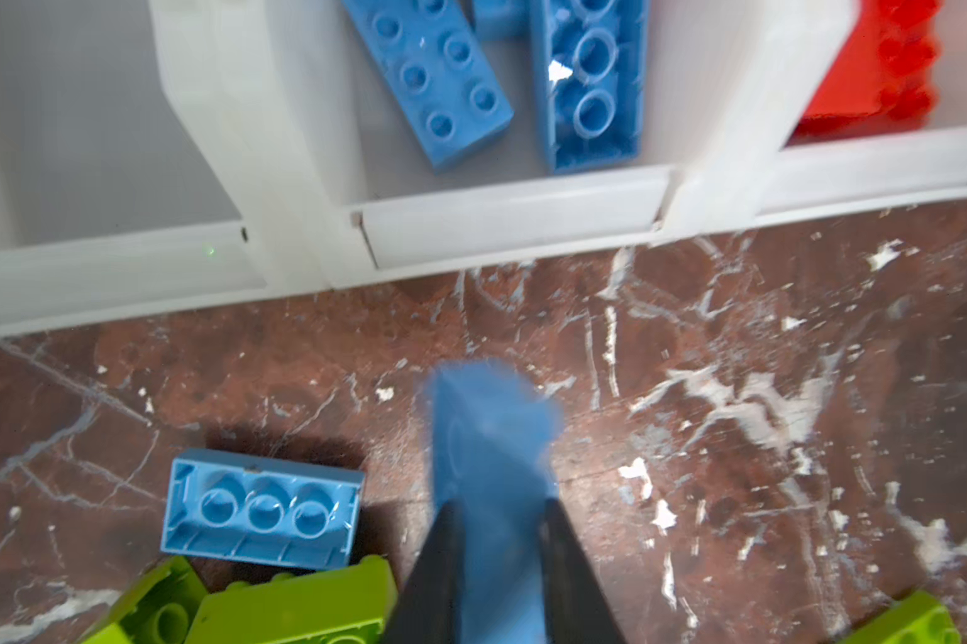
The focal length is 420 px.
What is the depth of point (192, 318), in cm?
15.7
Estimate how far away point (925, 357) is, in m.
0.19
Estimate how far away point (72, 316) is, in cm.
12.1
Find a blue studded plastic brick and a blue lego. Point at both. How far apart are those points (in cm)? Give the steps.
Blue studded plastic brick: at (262, 511), depth ≈ 15.7 cm
Blue lego: at (422, 44), depth ≈ 13.3 cm
Difference in the image plane ≈ 16.2 cm
Depth difference = 15.7 - 13.3 = 2.4 cm
Total distance = sqrt(difference in the image plane^2 + depth difference^2) = sqrt(16.2^2 + 2.4^2) = 16.4 cm
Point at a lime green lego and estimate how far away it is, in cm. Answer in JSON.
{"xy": [141, 631], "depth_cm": 13.7}
